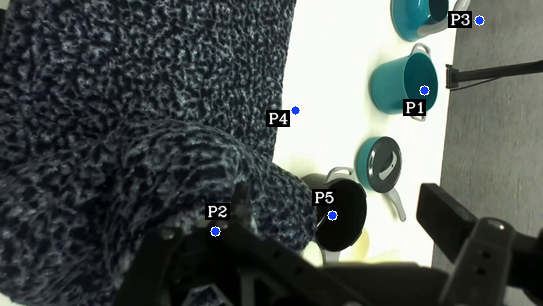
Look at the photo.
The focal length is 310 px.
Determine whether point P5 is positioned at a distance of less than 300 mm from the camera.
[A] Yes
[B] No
B
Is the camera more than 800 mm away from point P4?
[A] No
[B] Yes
A
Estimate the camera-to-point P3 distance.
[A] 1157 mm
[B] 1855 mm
A
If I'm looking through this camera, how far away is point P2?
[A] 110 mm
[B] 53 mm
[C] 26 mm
A
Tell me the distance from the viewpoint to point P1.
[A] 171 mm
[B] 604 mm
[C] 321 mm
B
